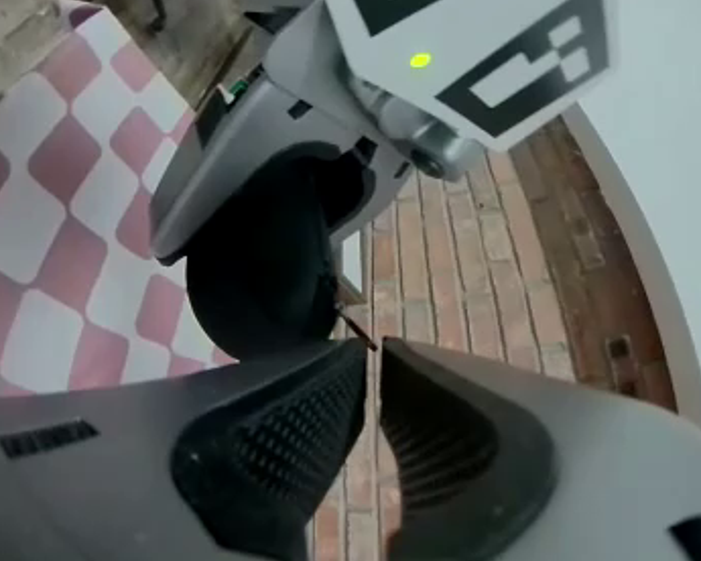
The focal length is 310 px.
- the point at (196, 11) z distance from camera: 1263 millimetres
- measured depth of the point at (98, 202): 317 millimetres
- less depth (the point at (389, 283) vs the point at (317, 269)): the point at (317, 269)
